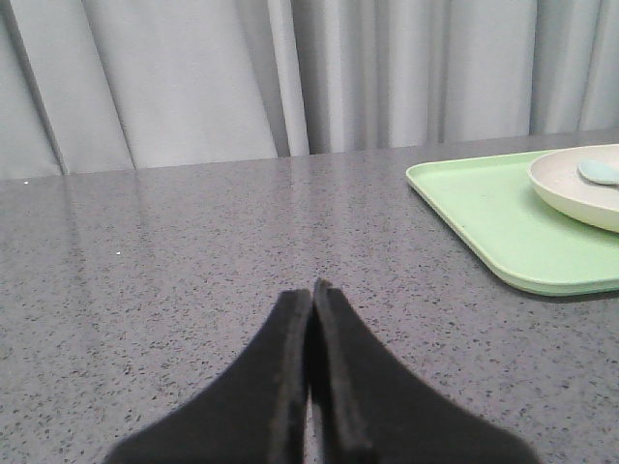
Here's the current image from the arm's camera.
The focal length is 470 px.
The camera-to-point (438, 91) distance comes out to 652 mm.
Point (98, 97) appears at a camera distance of 605 mm.
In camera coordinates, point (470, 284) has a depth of 304 mm.
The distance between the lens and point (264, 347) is 87 mm.
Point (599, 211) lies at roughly 329 mm from the camera.
